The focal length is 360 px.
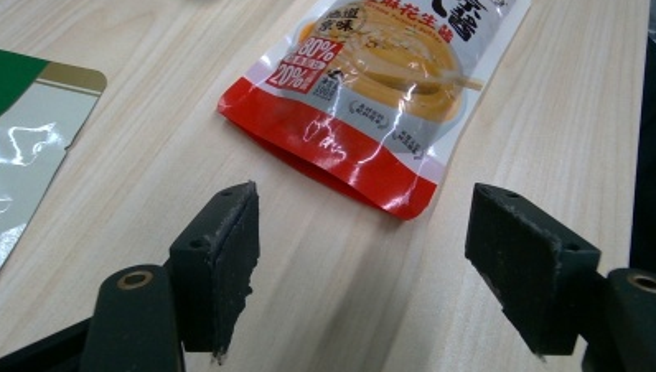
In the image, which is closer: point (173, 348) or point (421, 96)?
point (173, 348)

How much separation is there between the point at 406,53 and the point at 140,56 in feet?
0.392

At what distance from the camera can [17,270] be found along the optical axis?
124mm

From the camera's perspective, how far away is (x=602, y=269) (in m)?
0.139

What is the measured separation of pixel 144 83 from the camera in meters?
0.158

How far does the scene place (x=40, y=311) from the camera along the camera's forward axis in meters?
0.119

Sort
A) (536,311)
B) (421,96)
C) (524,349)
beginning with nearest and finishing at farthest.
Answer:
(536,311) < (524,349) < (421,96)

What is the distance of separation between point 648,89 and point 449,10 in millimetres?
211

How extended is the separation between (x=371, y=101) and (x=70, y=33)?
0.144 meters

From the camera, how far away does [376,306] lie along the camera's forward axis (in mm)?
127

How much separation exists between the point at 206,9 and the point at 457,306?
17.7 centimetres

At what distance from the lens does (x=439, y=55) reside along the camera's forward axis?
15.4 centimetres

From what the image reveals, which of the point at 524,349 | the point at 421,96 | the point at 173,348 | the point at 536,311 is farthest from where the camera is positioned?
the point at 421,96

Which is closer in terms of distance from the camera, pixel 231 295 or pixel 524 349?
pixel 231 295

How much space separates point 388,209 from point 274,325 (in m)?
0.057

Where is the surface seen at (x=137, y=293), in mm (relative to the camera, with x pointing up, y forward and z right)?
(-19, 62, -33)

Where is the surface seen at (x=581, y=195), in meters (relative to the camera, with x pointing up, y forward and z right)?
(-0.004, 0.151, 0.109)

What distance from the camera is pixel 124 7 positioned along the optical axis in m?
0.175

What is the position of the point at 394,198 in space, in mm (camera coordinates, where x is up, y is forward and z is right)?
(-5, 131, 25)

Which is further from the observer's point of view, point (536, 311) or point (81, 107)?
point (81, 107)

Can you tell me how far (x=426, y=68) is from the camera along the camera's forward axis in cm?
15.0

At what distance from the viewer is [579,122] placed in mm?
166

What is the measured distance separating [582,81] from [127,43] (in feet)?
0.727
